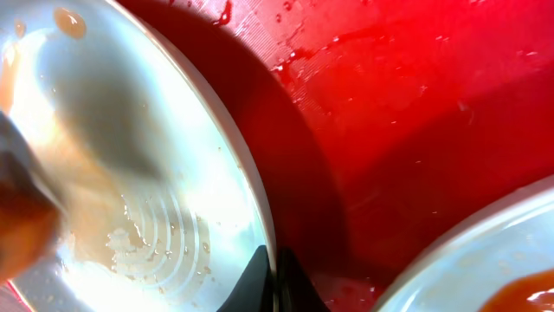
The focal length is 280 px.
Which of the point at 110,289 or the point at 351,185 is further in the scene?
the point at 110,289

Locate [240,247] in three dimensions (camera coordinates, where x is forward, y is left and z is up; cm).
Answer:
(10.2, 1.2, -3.3)

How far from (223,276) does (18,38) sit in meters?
0.125

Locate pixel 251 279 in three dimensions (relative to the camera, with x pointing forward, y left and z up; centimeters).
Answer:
(6.8, 0.6, -3.0)

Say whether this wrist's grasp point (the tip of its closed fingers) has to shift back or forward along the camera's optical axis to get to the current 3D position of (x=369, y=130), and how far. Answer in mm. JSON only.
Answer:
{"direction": "back", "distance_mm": 18}

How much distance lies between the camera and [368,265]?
0.291 feet

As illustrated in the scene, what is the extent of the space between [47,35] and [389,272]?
148 mm

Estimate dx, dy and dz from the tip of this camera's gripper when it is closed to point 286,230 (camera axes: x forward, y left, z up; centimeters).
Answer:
(0.2, -0.4, 0.9)

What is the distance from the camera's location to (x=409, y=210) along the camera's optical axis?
7.9 cm

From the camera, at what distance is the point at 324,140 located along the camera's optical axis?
0.082 m

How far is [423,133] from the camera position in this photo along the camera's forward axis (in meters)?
0.071

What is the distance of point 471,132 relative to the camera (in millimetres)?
67

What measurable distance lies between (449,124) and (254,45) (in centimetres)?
5.6

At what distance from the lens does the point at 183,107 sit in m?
0.092

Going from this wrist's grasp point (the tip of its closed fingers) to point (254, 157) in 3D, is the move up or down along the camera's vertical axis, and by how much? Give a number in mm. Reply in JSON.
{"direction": "up", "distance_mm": 34}

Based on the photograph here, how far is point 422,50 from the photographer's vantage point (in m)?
0.066

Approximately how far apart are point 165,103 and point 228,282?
0.070 meters

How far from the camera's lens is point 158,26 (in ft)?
0.304

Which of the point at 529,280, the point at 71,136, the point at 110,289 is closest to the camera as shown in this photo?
the point at 529,280

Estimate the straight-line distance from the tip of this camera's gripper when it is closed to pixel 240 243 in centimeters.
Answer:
1.4

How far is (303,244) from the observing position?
3.77 inches

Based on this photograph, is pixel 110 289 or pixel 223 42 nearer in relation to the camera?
pixel 223 42

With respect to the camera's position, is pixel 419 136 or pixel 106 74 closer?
pixel 419 136

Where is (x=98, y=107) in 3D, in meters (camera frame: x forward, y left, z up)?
(0.108, 0.068, 0.019)

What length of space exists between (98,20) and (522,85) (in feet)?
0.399

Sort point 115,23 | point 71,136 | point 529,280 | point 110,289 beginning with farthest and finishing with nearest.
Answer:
point 110,289 > point 71,136 > point 115,23 > point 529,280
